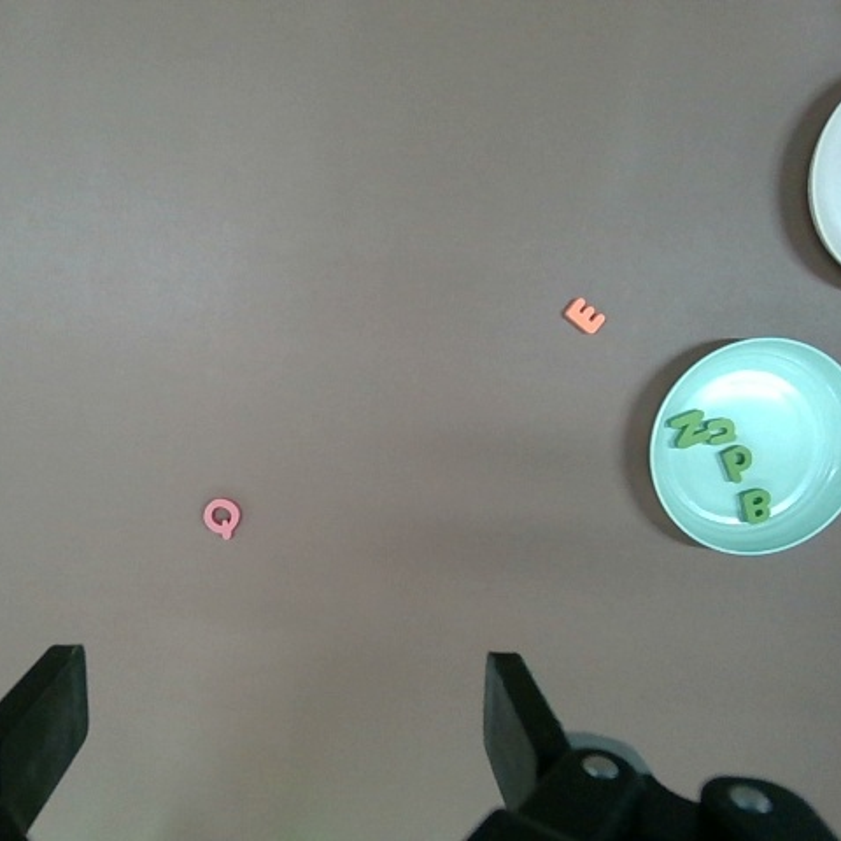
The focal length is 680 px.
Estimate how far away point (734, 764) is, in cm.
67.2
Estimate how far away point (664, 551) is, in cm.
64.2
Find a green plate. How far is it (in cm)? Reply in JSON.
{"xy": [819, 388], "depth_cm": 60.6}
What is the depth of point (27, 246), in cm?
60.2
